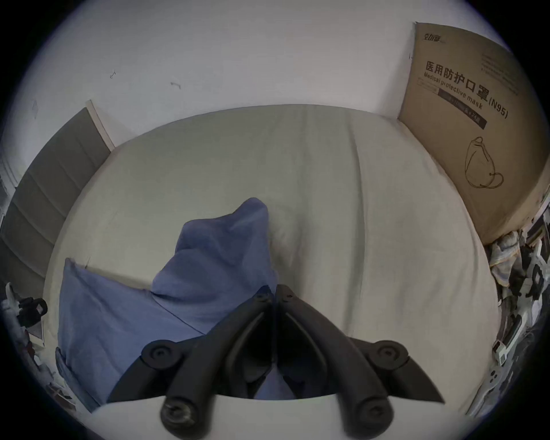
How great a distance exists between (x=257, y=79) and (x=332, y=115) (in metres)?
0.297

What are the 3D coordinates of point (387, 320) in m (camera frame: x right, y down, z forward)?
(0.130, 0.115, 0.135)

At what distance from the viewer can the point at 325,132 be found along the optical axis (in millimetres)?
356

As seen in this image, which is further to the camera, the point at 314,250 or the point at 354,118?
the point at 354,118

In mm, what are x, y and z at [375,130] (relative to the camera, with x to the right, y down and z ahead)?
(299, -267, 375)

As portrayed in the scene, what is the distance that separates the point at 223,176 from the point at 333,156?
0.709 feet

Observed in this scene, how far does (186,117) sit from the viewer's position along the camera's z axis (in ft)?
1.774

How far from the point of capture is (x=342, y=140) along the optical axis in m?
0.331

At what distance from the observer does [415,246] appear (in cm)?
17.9

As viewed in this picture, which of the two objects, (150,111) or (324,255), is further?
(150,111)

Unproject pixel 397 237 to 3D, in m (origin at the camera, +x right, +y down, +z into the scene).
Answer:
(0.176, 0.024, 0.191)

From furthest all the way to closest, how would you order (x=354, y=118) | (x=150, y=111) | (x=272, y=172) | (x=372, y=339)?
(x=150, y=111)
(x=354, y=118)
(x=272, y=172)
(x=372, y=339)

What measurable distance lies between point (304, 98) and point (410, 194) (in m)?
0.504

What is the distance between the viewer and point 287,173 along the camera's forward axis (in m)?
0.271

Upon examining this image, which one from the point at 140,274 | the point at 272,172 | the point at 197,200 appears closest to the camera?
the point at 140,274

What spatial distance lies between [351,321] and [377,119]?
2.032 feet

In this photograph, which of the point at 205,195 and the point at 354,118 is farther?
the point at 354,118

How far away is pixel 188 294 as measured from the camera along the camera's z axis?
0.135m

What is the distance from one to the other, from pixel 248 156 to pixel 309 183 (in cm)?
14.0

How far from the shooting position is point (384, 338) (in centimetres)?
12.3

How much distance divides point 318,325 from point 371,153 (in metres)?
0.365

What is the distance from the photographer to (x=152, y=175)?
12.34 inches

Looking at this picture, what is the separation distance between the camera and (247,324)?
0.068 metres
